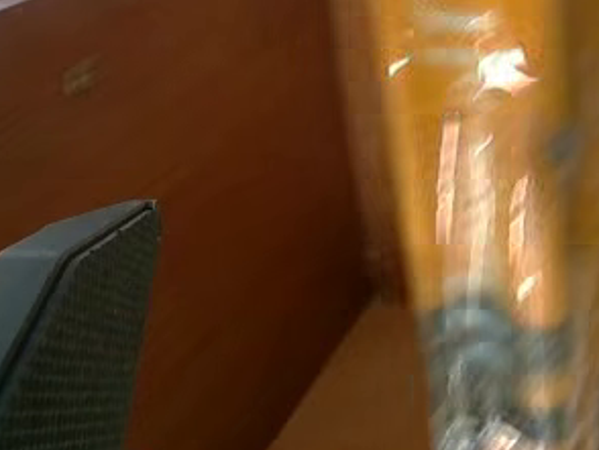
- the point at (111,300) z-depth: 0.088 m
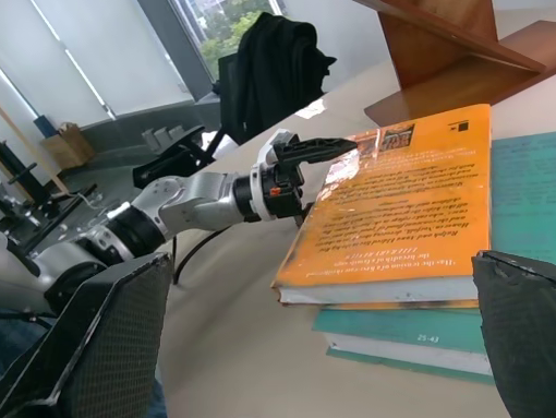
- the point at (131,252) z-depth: 0.416 m
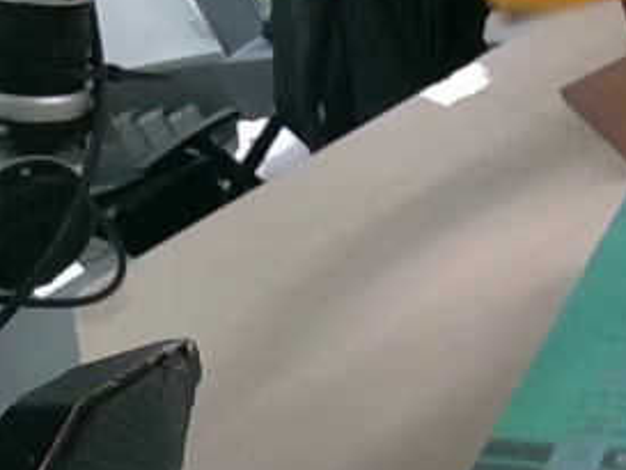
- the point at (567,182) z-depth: 0.543 m
